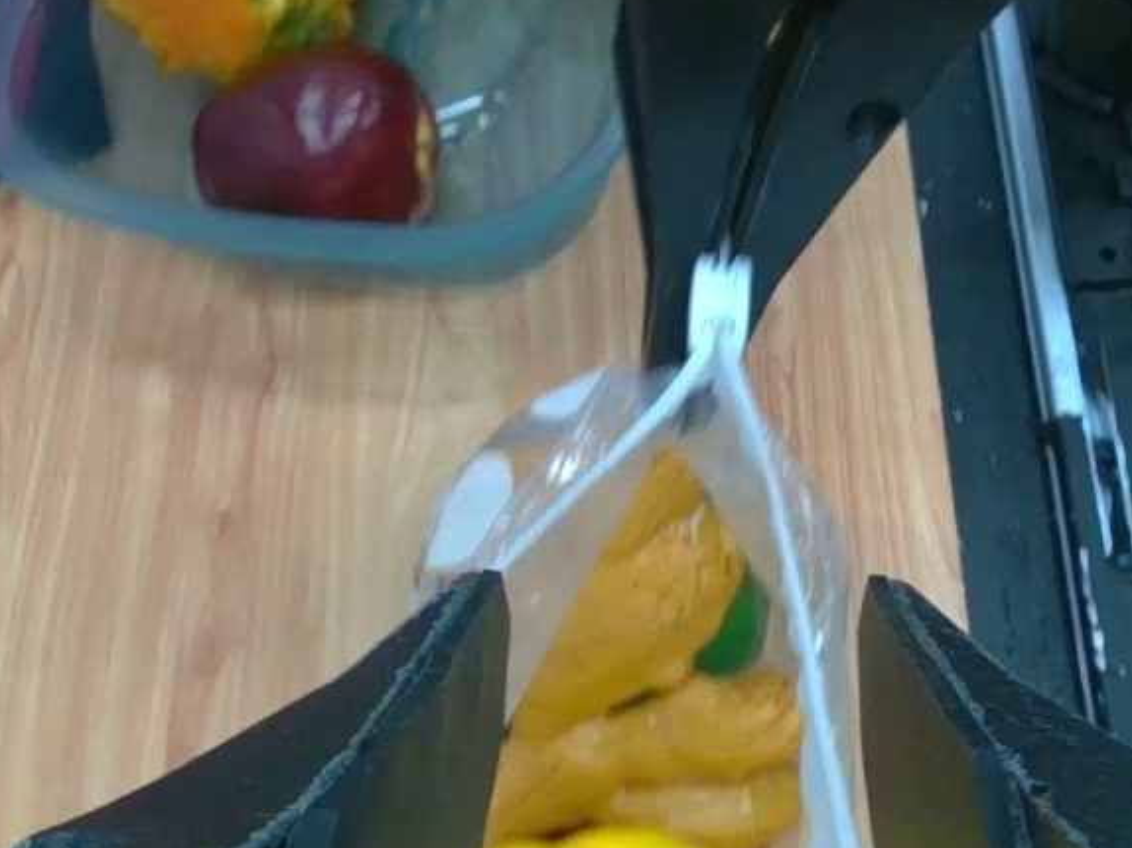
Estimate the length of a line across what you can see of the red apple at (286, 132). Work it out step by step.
Real size ≈ 8.1 cm
Opposite edges: (192, 132), (419, 132)
Apparent size = 419 − 192 = 227 px
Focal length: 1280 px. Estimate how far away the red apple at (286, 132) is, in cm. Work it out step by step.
Distance from the camera = focal length × real size / apparent size = 1280 × 8.1 / 227 = 45.7 cm
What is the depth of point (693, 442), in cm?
23.6
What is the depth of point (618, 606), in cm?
29.3
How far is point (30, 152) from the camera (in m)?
0.44
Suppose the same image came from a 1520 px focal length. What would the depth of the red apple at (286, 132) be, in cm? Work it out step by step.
Distance from the camera = focal length × real size / apparent size = 1520 × 8.1 / 227 = 54.2 cm
